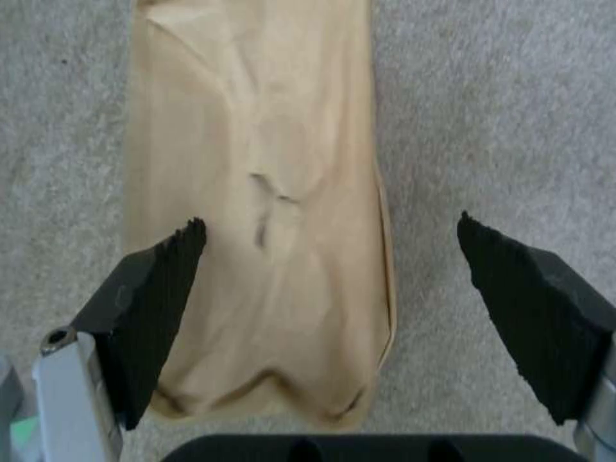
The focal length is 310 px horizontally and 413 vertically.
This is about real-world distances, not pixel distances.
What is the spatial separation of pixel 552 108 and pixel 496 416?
0.118 m

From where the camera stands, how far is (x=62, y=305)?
16.8cm

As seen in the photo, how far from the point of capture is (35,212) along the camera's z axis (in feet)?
0.573

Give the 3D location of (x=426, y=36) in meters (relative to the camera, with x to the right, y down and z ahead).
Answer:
(0.063, -0.077, 0.166)

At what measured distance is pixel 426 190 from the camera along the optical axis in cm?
15.9

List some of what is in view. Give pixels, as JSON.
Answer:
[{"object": "box", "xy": [256, 192]}]

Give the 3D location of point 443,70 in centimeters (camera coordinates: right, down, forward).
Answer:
(7.1, -6.3, 16.4)

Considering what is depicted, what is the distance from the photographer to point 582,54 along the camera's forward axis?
158 millimetres

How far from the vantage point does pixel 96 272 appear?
168mm

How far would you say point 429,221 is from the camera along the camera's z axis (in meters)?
0.157

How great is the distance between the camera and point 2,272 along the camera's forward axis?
0.172m

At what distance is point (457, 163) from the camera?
15.8 cm

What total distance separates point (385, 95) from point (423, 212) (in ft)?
0.165

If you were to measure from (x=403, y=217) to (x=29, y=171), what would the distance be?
21.0cm

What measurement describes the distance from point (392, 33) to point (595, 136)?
0.108 metres
